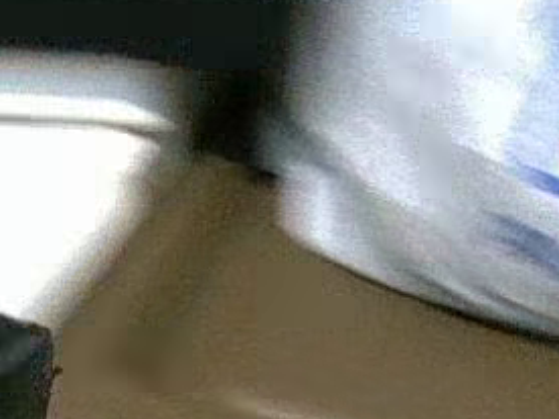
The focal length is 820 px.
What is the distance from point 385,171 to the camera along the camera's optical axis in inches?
11.67

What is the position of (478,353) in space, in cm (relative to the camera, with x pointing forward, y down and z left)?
(28.9, 5.2, -7.1)

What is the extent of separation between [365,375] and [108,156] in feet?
0.50

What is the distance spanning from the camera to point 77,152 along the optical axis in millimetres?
349

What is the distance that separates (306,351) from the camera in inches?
10.96

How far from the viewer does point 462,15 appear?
280 mm

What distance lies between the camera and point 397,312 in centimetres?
30.8

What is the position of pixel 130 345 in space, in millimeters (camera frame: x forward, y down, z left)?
(268, 45, 50)

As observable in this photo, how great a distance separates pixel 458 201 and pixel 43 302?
7.50 inches

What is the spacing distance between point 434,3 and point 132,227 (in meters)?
0.15

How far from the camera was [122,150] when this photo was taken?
0.36 m

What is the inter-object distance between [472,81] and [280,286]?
0.10 metres

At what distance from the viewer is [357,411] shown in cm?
25.2

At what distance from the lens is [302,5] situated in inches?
12.60

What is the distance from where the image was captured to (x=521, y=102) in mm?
274

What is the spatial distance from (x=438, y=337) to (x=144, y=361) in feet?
0.35

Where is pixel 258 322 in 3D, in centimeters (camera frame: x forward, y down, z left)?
(29.2, 4.1, 0.8)

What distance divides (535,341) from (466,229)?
0.05 metres
